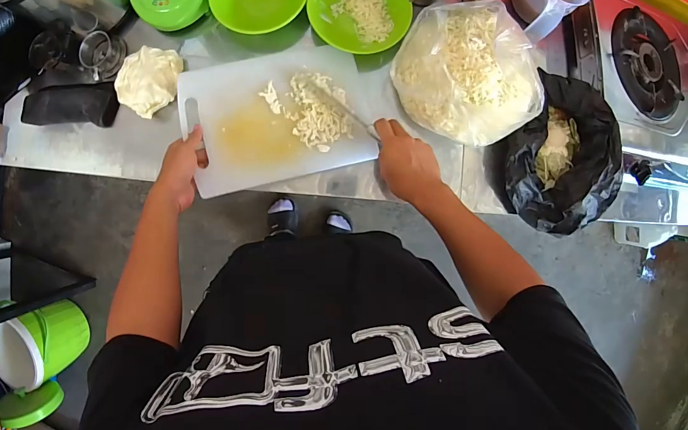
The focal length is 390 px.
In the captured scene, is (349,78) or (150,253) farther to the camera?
(349,78)

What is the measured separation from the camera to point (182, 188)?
1.710 feet

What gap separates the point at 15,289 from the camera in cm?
137.5

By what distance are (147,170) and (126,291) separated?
305 millimetres

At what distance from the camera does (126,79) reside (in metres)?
0.562

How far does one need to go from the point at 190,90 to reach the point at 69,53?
274mm

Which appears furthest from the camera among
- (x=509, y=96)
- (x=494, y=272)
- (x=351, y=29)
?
(x=351, y=29)

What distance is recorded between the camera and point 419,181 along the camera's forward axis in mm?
540

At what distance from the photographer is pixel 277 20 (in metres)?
0.634

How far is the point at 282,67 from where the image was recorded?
0.595m

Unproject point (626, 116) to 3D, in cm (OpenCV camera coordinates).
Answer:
(52.6, -15.8, 55.3)

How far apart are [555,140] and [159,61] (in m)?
0.701

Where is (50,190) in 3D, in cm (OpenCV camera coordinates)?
(-124.6, -7.4, 130.9)

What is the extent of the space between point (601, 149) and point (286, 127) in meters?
0.528

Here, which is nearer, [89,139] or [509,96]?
[509,96]

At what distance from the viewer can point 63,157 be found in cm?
61.7

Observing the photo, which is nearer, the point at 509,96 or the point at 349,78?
the point at 509,96

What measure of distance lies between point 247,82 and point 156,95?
166 mm

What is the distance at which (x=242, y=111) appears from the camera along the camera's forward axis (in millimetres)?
578

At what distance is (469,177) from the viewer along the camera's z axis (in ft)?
2.131

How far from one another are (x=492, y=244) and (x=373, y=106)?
0.311m

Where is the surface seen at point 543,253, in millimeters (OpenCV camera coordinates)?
(824, 172, 1436)

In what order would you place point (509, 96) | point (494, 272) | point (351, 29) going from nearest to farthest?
point (494, 272) → point (509, 96) → point (351, 29)
